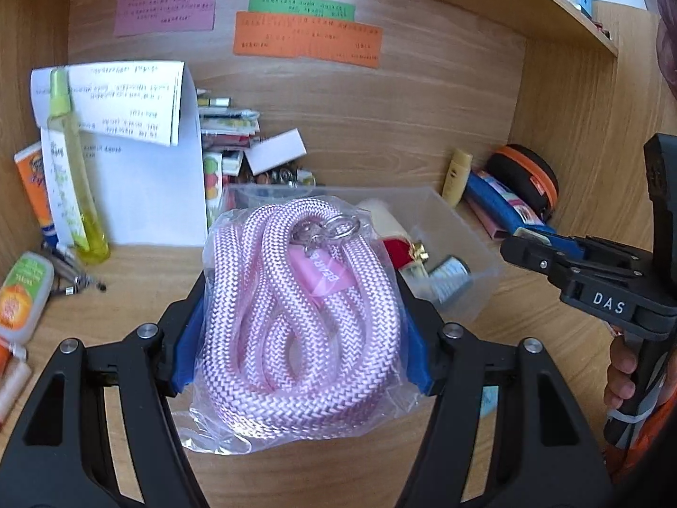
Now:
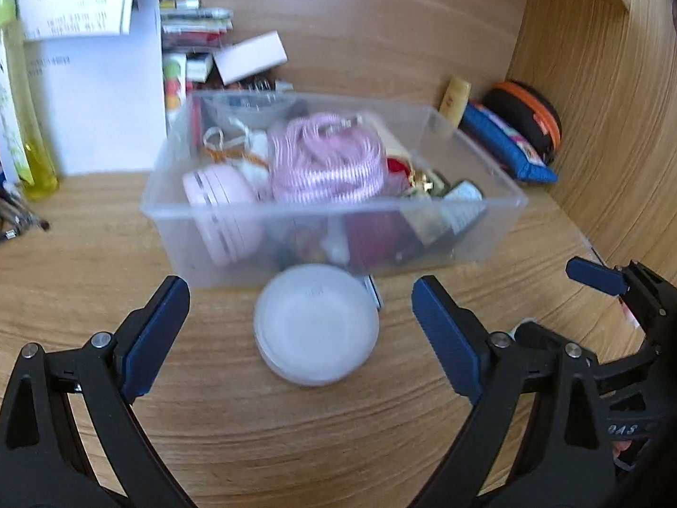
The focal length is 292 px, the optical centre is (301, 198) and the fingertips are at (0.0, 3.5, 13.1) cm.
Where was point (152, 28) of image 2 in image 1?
[194, 135]
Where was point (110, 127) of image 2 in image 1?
[158, 210]
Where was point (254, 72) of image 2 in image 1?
[279, 165]
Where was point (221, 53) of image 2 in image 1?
[250, 150]
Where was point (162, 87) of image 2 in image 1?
[203, 180]
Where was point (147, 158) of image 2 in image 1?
[190, 237]
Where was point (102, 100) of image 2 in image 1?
[151, 188]
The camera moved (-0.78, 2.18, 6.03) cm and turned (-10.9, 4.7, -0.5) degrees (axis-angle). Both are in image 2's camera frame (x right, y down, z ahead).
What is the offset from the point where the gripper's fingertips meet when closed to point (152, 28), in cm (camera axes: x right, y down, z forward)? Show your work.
Same point in image 1: (194, 135)
Lens distortion: too large to triangulate
Depth by eye ≈ 18.1 cm
Right of the camera ≈ -11.8 cm
Down from the camera ≈ -13.5 cm
Offset = (right, down, depth) − fingertips = (-11.8, -13.5, 18.1) − (0.0, 3.5, 13.1) = (-11.8, -17.0, 5.0) cm
Between the fingers? no
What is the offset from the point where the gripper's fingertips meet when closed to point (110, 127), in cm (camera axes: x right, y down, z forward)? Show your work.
Same point in image 1: (158, 210)
Lens distortion: too large to triangulate
Depth by eye ≈ 22.7 cm
Right of the camera ≈ -18.1 cm
Down from the camera ≈ -6.7 cm
Offset = (right, down, depth) − fingertips = (-18.1, -6.7, 22.7) − (0.0, 3.5, 13.1) = (-18.1, -10.2, 9.6) cm
Between the fingers? no
